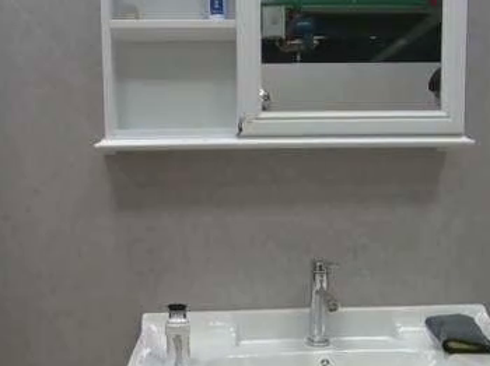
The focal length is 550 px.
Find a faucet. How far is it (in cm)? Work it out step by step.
Pixel: (322, 302)
Opposite edges: (321, 345), (326, 262)
Apparent span = √((326 − 321)² + (345 − 262)²) = 83 px
Real span ≈ 19.0 cm
Depth = focal length × real span / apparent span = 550 × 19.0 / 83 = 125.9 cm
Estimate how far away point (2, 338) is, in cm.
127.7
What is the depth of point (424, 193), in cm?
127.5
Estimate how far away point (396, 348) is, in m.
1.22
